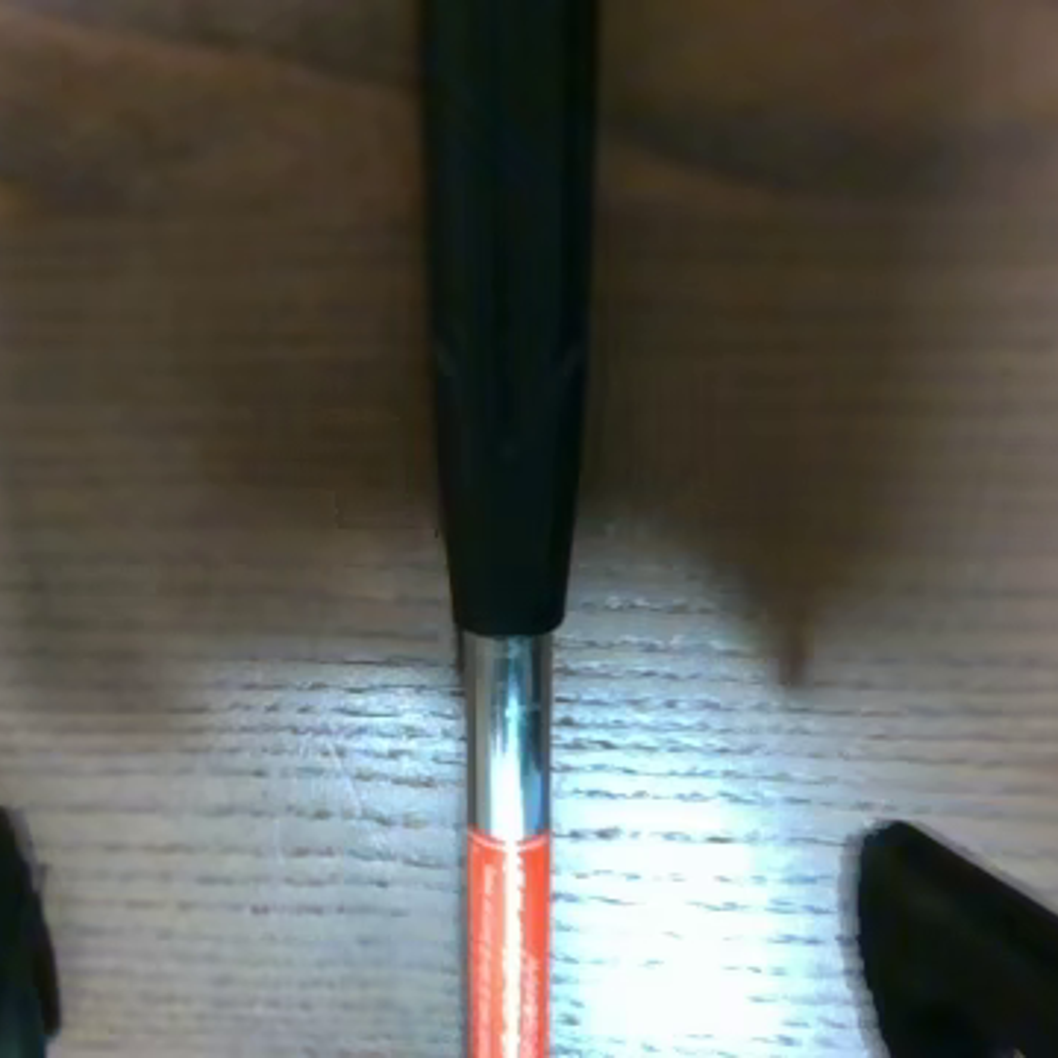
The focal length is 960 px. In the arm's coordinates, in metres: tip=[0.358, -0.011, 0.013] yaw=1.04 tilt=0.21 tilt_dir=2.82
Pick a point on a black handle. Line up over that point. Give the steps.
Black handle: at (506, 45)
Going straight down, the gripper lands at: (445, 762)
Offset right in the image ≈ 0.005 m
Offset up in the image ≈ 0.076 m
Image right, in the arm's axes = (cos(yaw), sin(yaw)) = (cos(1.04), sin(1.04)) = (0.506, 0.862)
Image up, in the arm's axes = (-sin(yaw), cos(yaw)) = (-0.862, 0.506)
Move = offset right × image right + offset up × image up = 0.005 × (0.506, 0.862) + 0.076 × (-0.862, 0.506) = (-0.063, 0.043) m
Target = tip + move = (0.358, -0.011) + (-0.063, 0.043) = (0.295, 0.032) m
Distance to move = √((-0.063)² + 0.043²) = 0.076 m
Lined up before moving (within 0.02 m)? 0.076 ≥ 0.02, so no
